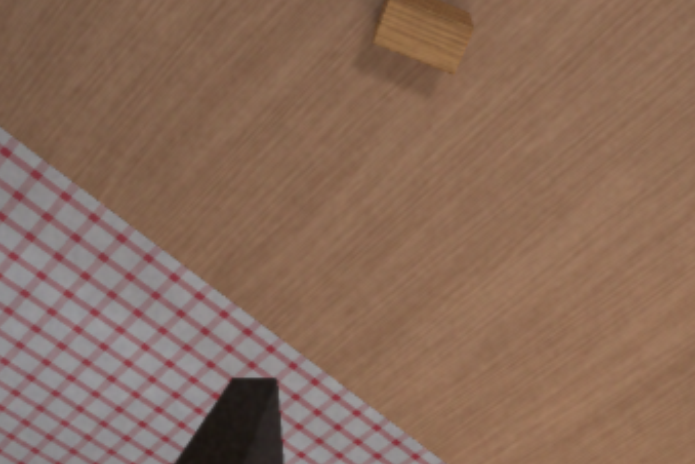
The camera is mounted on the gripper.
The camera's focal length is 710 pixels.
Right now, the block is 29.6 cm from the gripper tips.
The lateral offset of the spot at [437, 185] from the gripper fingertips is 1.0 cm to the left.
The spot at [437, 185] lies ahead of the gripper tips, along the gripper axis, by 35.2 cm.
